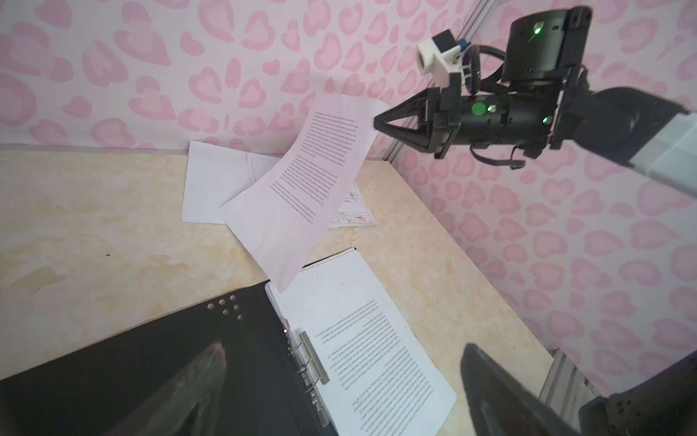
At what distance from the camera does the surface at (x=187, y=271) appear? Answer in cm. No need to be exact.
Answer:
Around 35 cm.
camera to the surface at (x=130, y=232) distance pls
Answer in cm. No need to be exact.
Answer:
Around 35 cm.
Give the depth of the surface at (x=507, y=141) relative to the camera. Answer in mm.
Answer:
Around 309 mm.
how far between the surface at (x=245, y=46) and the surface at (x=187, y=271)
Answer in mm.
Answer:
Around 388 mm.
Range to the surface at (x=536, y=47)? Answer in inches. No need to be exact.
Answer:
Around 11 in.
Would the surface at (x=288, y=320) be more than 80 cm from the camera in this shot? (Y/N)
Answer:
N.
